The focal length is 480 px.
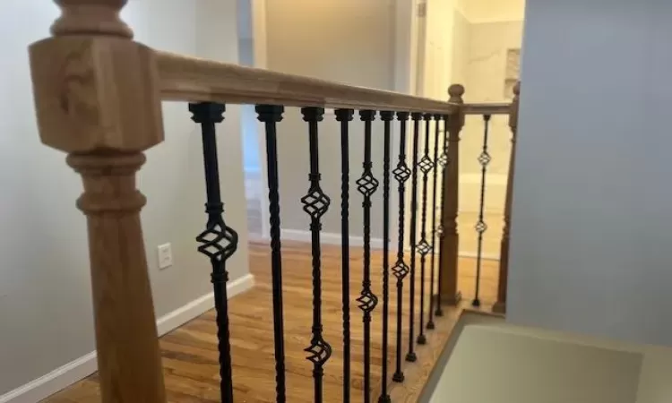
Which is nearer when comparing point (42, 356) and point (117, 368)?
point (117, 368)

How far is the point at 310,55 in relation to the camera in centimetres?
351

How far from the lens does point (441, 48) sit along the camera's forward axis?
3.92 meters

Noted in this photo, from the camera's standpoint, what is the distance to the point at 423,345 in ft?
6.84

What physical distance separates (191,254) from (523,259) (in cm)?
160

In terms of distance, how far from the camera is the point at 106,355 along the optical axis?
0.60 m

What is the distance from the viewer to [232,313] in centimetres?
243

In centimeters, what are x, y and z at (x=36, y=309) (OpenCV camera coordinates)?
(-106, 38, 172)

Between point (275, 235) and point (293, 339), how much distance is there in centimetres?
133

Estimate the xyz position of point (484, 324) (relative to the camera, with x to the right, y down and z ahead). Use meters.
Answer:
(0.75, 0.62, 2.44)

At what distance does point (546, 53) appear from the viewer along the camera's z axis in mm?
2082

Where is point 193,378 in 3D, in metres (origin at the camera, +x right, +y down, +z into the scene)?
(-0.55, 0.68, 1.87)

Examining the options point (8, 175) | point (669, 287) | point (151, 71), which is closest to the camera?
point (151, 71)

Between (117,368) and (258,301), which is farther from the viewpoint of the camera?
(258,301)

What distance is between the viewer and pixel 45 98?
521mm

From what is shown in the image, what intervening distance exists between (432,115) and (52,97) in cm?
157

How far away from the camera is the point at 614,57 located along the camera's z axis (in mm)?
1987

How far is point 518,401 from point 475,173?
3283mm

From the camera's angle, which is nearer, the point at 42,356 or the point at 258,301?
the point at 42,356

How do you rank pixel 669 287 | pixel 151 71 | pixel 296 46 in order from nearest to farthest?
pixel 151 71, pixel 669 287, pixel 296 46

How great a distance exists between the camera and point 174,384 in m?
1.83

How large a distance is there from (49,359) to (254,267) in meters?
1.48

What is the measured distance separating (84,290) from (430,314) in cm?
147
